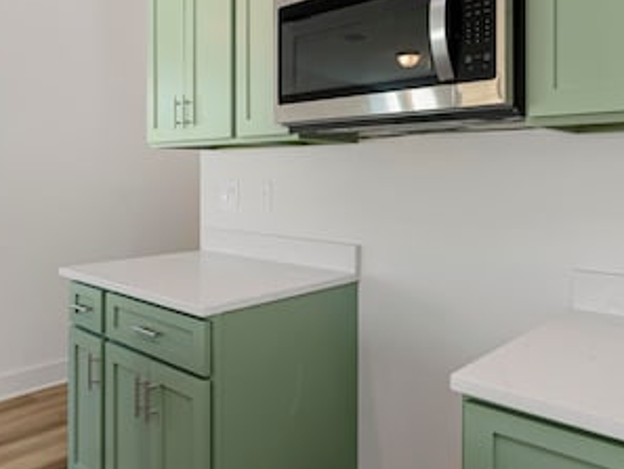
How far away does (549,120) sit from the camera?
3.92ft

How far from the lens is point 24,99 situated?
11.3ft

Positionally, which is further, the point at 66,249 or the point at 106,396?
the point at 66,249

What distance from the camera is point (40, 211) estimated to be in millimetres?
3584

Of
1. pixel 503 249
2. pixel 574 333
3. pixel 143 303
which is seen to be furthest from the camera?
pixel 143 303

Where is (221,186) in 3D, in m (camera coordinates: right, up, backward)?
(-0.38, 0.22, -2.62)

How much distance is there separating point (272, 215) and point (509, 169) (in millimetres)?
1052

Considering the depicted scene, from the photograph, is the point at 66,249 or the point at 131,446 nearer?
the point at 131,446

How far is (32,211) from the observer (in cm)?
355

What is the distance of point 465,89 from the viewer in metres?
1.24

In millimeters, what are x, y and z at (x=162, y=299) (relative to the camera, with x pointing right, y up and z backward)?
(-424, -182, -1794)

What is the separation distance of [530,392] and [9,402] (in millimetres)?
3241

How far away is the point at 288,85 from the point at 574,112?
2.81ft

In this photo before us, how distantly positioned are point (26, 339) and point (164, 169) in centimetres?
131

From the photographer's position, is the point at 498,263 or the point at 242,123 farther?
the point at 242,123

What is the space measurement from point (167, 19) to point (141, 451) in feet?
5.01

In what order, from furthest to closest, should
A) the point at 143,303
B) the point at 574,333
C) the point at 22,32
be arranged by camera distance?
1. the point at 22,32
2. the point at 143,303
3. the point at 574,333

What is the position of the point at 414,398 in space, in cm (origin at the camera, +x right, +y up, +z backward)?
(34, -52, -191)

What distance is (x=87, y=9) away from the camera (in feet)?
11.9

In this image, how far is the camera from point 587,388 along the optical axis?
990 millimetres

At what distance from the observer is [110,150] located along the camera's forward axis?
12.6 feet

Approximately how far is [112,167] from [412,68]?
2.92 meters

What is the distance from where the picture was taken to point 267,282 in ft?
6.34
